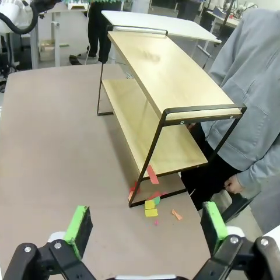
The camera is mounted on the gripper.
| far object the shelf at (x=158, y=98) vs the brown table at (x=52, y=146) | the brown table |
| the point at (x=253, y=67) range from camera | 60 centimetres |
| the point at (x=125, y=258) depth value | 49 centimetres |
